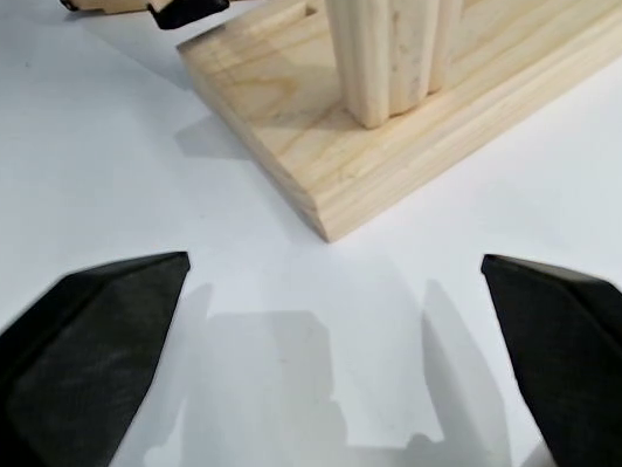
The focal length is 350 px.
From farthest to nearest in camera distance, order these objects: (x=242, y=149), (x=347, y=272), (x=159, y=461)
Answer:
(x=242, y=149)
(x=347, y=272)
(x=159, y=461)

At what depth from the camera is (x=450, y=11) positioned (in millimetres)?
110

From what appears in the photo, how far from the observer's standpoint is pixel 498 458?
9.1 centimetres

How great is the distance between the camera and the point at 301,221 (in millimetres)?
149

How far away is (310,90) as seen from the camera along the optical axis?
0.151m

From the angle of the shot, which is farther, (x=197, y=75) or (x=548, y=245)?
(x=197, y=75)

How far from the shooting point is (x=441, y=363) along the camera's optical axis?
4.26 inches

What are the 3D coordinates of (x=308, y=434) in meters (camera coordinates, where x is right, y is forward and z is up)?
(-0.001, 0.103, -0.060)

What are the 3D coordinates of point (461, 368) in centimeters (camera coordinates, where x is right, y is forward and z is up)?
(4.7, 10.6, -4.2)

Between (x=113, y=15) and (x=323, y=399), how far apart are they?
0.325 meters

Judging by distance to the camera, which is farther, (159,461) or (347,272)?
(347,272)

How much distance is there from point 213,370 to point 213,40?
15.8 cm

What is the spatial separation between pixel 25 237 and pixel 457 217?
0.627 feet

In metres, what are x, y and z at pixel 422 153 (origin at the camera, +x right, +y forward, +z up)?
(0.041, 0.131, 0.029)

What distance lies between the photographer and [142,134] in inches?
7.86

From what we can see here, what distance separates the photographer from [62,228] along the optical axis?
16.8 centimetres

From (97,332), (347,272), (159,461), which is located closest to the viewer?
(97,332)

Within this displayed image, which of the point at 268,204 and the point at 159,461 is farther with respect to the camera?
the point at 268,204

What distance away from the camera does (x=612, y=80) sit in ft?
0.542

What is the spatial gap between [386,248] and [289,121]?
6.3 cm

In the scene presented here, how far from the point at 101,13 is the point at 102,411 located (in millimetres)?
335

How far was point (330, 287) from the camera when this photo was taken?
0.425 ft

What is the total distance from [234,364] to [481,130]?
12.9 centimetres
